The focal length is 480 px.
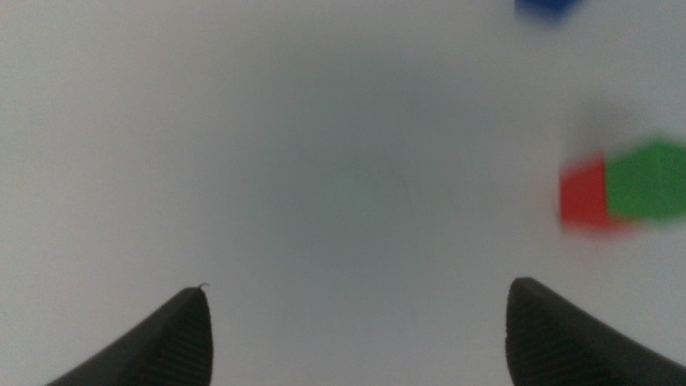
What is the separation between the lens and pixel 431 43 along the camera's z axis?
42.8cm

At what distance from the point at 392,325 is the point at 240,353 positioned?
0.109 meters

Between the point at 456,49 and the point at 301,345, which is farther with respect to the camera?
the point at 456,49

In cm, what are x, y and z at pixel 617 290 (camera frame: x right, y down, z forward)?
(22.3, 7.8, 40.4)

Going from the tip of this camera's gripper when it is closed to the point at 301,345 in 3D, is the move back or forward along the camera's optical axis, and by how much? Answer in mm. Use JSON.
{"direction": "forward", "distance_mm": 216}

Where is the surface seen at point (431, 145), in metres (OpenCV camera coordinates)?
(0.068, -0.042, 0.399)

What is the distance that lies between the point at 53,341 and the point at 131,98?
0.560 feet

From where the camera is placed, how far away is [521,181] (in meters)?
0.408

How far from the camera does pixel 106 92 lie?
349 mm

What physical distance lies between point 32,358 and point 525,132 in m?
0.400

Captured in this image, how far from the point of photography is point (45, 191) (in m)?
0.322

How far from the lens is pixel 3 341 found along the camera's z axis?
294 millimetres

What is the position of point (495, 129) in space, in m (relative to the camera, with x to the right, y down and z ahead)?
(0.126, -0.057, 0.417)

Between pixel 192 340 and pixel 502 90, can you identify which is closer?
pixel 192 340

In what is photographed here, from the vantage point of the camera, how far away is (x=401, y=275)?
0.364 metres

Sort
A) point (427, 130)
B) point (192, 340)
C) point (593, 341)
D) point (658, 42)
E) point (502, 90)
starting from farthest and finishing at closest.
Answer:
point (658, 42) > point (502, 90) > point (427, 130) > point (192, 340) > point (593, 341)

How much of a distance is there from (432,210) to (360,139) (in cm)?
8.0

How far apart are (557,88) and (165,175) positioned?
346mm

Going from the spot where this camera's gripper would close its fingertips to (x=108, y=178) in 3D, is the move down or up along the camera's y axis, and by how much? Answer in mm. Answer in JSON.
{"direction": "up", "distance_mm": 40}

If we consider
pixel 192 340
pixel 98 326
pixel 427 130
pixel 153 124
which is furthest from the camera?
pixel 427 130

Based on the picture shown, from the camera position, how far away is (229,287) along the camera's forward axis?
1.093 ft

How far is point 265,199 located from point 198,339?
9.81 inches

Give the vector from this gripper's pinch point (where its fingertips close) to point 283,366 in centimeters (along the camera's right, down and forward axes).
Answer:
(-4.7, 8.7, 21.0)

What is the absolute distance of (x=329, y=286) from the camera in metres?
0.349

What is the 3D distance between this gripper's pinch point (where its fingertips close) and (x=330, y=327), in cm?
23.3

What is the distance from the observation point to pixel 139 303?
1.042ft

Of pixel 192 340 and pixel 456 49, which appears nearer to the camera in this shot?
pixel 192 340
